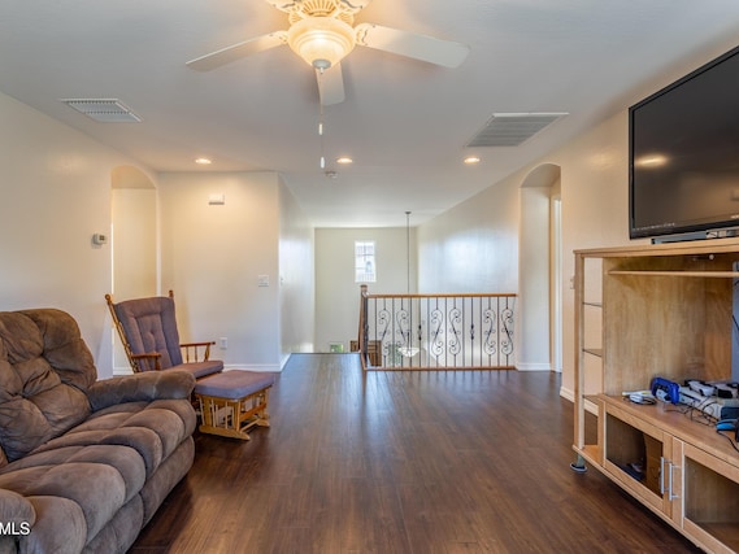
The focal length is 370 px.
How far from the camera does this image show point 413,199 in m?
6.63

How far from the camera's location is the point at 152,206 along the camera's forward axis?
4.50 meters

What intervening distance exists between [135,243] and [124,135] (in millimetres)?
1677

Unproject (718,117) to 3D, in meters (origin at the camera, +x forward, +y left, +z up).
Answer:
(1.92, -1.71, 0.78)

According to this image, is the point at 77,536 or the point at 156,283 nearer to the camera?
the point at 77,536

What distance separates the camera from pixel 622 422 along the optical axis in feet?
7.36

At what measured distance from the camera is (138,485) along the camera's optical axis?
1.61 m

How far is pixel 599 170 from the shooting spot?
3.22 m

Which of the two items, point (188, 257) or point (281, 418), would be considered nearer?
point (281, 418)

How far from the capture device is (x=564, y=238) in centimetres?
377

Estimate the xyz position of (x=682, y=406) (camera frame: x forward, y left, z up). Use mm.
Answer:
(2057, -1644, -685)

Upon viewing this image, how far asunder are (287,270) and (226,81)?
11.0 feet

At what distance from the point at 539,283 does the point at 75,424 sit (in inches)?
186

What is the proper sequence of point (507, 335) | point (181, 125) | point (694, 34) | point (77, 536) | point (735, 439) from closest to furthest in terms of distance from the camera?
point (77, 536), point (735, 439), point (694, 34), point (181, 125), point (507, 335)

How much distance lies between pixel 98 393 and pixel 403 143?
3.13 metres

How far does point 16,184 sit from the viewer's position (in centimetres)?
255

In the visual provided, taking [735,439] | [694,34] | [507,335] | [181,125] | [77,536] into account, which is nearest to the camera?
[77,536]

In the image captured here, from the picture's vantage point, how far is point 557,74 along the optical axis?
7.77ft

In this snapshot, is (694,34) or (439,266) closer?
(694,34)

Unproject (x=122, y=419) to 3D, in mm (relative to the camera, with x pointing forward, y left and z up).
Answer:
(2042, 1393, -804)

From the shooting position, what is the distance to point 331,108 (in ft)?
9.02

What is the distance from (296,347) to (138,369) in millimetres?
3392

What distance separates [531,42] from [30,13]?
2.47 meters
